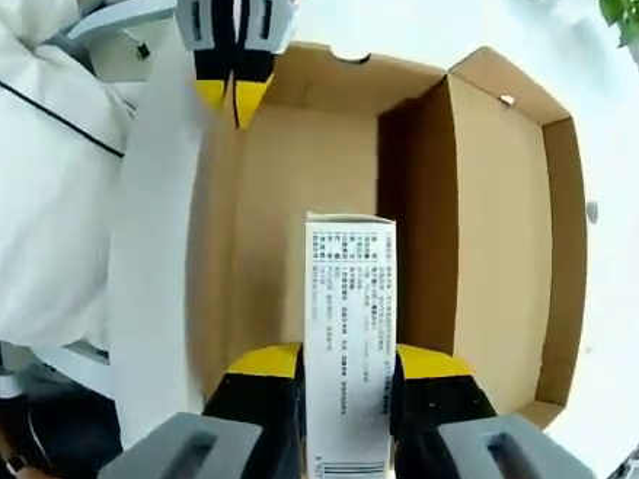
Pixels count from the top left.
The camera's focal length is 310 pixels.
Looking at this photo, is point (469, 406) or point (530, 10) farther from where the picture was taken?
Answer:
point (530, 10)
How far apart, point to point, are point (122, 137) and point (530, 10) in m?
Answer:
~0.689 m
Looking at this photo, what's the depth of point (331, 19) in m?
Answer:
~0.278 m
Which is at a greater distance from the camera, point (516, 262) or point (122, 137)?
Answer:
point (122, 137)
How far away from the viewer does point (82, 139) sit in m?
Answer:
~0.221 m
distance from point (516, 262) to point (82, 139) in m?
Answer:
~0.407 m
